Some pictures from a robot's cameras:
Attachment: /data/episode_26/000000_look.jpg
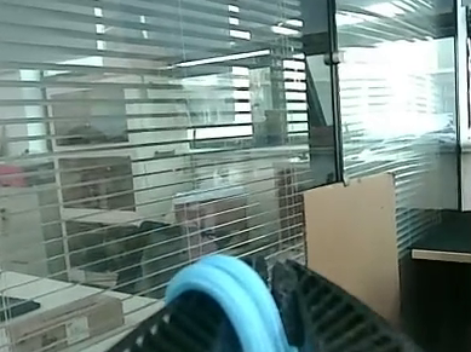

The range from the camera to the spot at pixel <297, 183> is 128 cm.
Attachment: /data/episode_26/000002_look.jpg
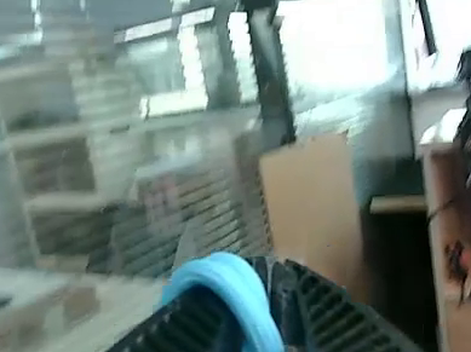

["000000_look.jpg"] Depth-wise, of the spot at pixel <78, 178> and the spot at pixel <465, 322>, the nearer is the spot at pixel <78, 178>.
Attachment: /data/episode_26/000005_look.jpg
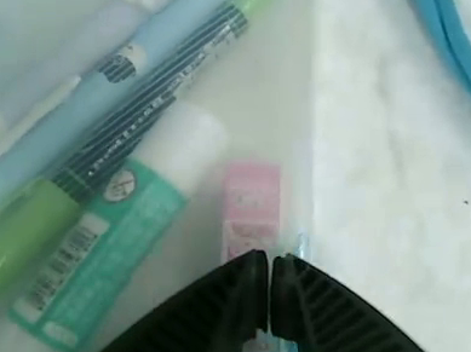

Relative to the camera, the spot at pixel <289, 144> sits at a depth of 18 cm.
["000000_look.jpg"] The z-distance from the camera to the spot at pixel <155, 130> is 96 cm.
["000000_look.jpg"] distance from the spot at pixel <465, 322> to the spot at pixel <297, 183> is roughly 92 cm
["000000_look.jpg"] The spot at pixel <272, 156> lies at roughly 120 cm from the camera.
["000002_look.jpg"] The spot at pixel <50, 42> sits 91 cm from the camera.
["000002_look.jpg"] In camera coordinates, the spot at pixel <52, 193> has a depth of 90 cm.
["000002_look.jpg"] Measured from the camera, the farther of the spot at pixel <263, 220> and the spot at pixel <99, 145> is the spot at pixel <263, 220>.
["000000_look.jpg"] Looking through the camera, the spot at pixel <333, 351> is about 10 cm away.
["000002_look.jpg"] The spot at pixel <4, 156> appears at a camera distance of 84 cm.
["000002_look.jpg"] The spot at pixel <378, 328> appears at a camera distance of 10 cm.
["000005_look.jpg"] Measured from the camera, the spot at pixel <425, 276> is 16 cm away.
